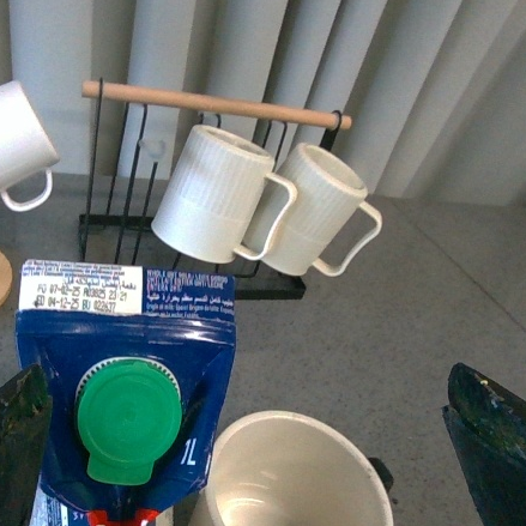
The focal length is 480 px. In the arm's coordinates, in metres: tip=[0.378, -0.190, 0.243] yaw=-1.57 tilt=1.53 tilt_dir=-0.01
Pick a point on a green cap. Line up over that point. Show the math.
Green cap: at (128, 404)
Spot straight below the gripper: (185, 509)
Error right in the picture ≈ -0.020 m
Error up in the picture ≈ 0.019 m
Picture right, in the arm's axes = (cos(yaw), sin(yaw)) = (cos(-1.57), sin(-1.57)) = (0.001, -1.000)
Picture up, in the arm's axes = (-sin(yaw), cos(yaw)) = (1.000, 0.001)
Move = error right × picture right + error up × picture up = -0.020 × (0.001, -1.000) + 0.019 × (1.000, 0.001) = (0.019, 0.020) m
Goal = tip + move = (0.378, -0.190) + (0.019, 0.020) = (0.397, -0.170) m
Length of the move = √(0.019² + 0.020²) = 0.028 m
Lined up before the move (within 0.02 m)? 0.028 ≥ 0.02, so no
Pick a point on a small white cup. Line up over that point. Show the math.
Small white cup: at (222, 173)
Spot straight below the gripper: (185, 509)
Error right in the picture ≈ 0.025 m
Error up in the picture ≈ 0.283 m
Picture right, in the arm's axes = (cos(yaw), sin(yaw)) = (cos(-1.57), sin(-1.57)) = (0.001, -1.000)
Picture up, in the arm's axes = (-sin(yaw), cos(yaw)) = (1.000, 0.001)
Move = error right × picture right + error up × picture up = 0.025 × (0.001, -1.000) + 0.283 × (1.000, 0.001) = (0.283, -0.025) m
Goal = tip + move = (0.378, -0.190) + (0.283, -0.025) = (0.661, -0.215) m
Length of the move = √(0.283² + (-0.025)²) = 0.284 m
Lined up before the move (within 0.02 m)? 0.284 ≥ 0.02, so no
